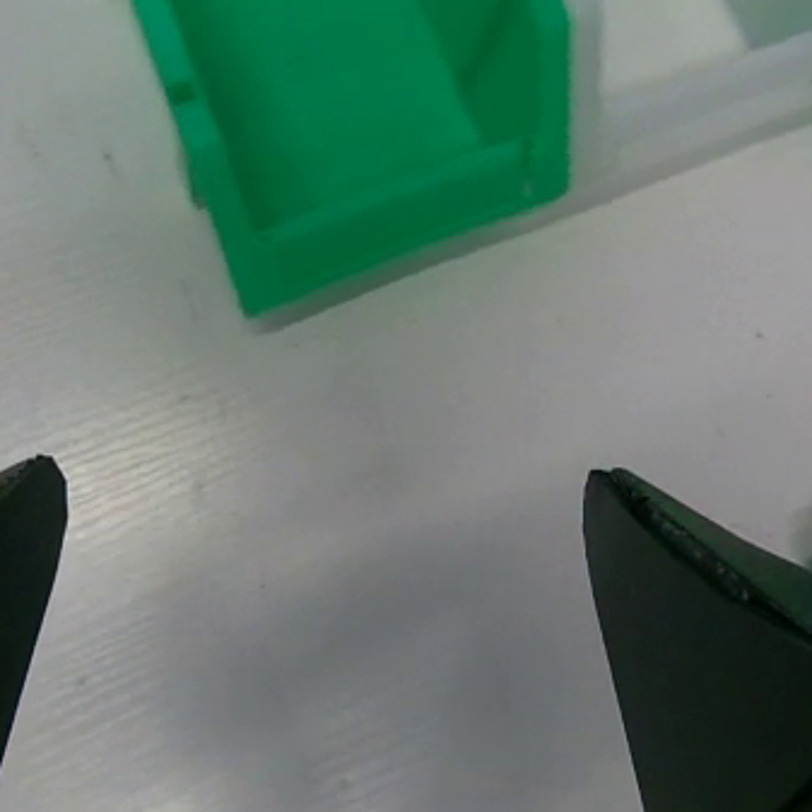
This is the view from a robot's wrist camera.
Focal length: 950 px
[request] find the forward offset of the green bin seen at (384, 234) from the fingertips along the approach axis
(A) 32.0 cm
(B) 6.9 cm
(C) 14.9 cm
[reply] (C)
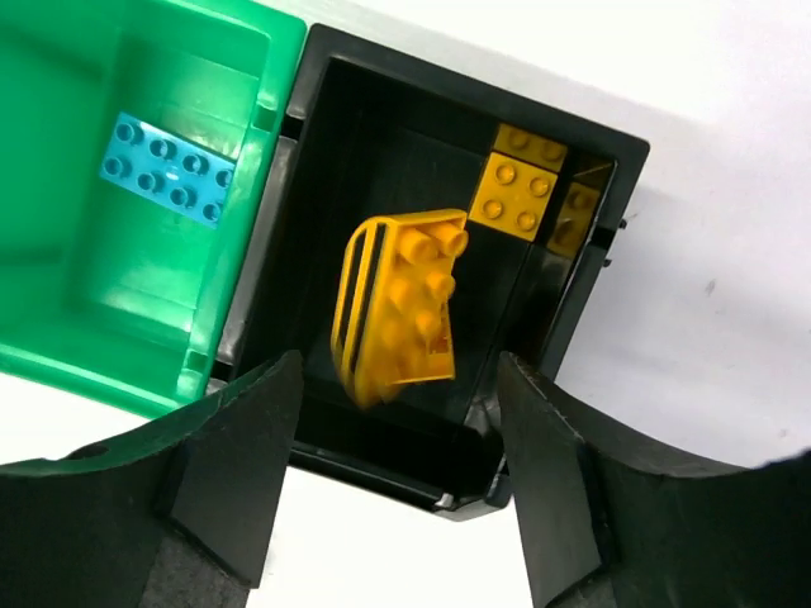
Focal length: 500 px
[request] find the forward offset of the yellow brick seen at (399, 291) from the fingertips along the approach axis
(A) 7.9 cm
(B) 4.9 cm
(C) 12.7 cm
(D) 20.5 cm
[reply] (B)
